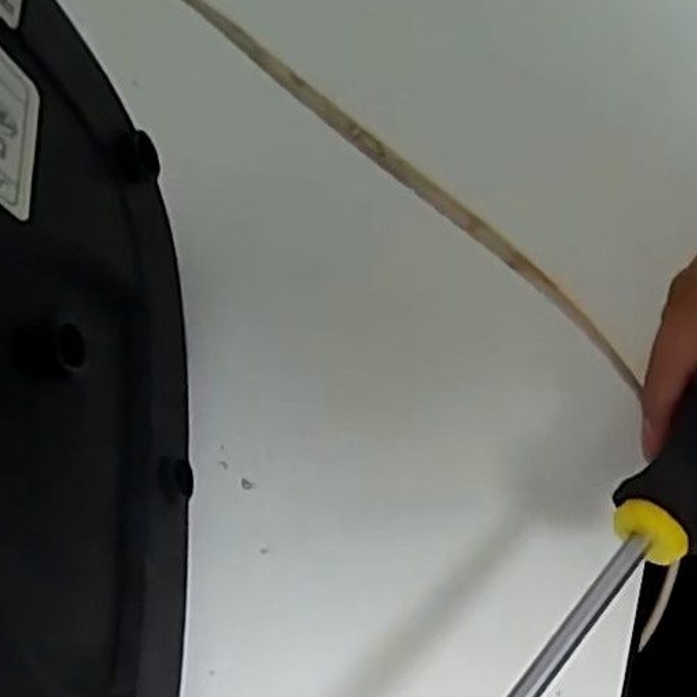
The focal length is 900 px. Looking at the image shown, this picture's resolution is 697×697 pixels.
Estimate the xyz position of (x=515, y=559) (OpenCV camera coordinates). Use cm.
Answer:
(4.4, 5.6, 23.0)

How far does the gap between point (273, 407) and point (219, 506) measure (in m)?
0.031

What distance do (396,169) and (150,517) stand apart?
0.347 feet

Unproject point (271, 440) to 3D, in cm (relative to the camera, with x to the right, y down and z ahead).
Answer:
(-2.1, 2.6, 25.1)

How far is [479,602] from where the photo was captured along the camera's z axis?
22.9cm

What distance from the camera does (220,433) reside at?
255mm

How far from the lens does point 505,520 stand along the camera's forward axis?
233mm

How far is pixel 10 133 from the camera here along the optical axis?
199 mm

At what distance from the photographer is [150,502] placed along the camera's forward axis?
22.5 centimetres

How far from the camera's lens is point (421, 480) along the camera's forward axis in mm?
239

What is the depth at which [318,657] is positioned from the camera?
22.9 centimetres

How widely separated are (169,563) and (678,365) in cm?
13.3

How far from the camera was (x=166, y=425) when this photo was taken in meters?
0.234

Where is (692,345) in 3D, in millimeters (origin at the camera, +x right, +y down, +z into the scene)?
(81, -1, 206)

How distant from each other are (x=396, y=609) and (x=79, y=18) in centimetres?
20.7

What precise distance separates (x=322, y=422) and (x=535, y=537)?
0.066 meters

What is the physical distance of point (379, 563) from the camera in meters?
0.234
